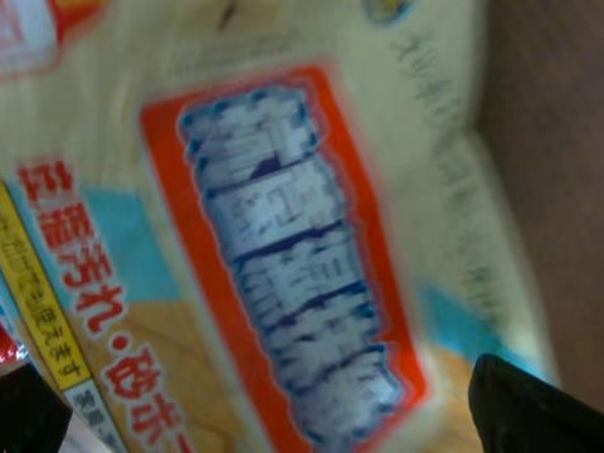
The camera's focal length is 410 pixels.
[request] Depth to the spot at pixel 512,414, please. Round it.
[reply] 8 cm
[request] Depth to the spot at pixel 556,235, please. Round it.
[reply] 15 cm
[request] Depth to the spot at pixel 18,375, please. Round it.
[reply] 7 cm
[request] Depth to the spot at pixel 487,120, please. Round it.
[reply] 13 cm
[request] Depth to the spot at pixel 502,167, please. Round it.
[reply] 14 cm
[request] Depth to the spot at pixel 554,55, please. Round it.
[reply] 14 cm
